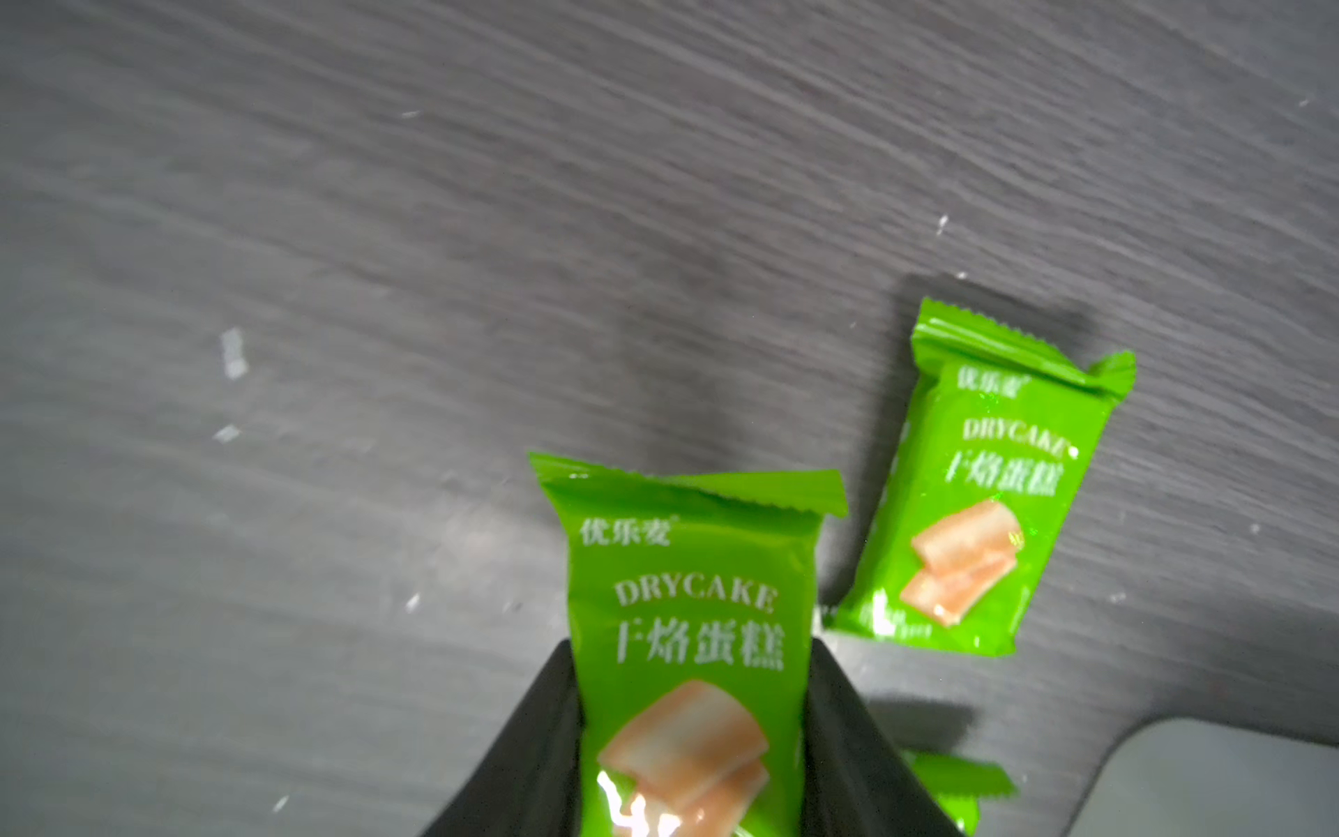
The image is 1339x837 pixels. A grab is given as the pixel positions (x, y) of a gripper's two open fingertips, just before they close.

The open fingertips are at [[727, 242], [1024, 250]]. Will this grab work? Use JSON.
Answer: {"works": false, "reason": "misses"}

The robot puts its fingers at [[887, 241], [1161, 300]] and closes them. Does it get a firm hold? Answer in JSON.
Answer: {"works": false, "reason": "misses"}

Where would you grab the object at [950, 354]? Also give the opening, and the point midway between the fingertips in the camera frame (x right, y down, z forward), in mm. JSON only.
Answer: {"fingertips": [[831, 462], [1083, 504]], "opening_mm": 70, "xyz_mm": [72, 18, 117]}

